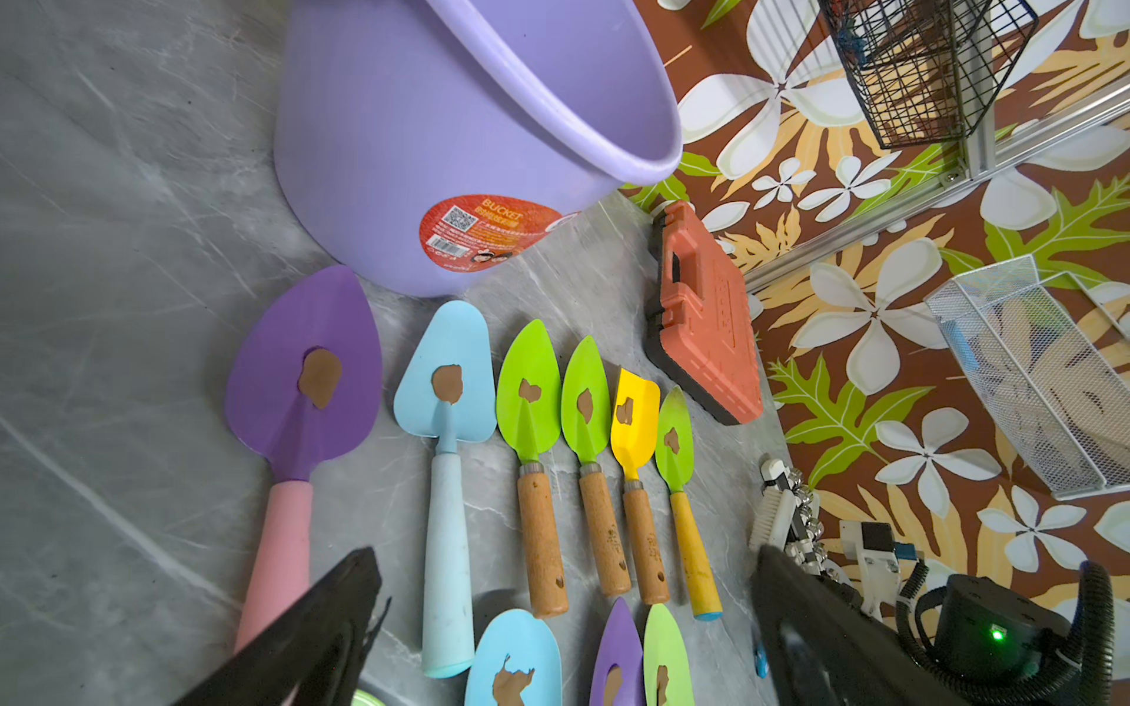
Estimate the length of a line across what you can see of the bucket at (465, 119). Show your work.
Actual size: about 22.5 cm
Opposite edges: (275, 148), (681, 148)
Apparent size = 681 - 275 = 406 px
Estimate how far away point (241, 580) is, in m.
0.174
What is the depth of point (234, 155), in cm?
23.0
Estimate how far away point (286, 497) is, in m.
0.182
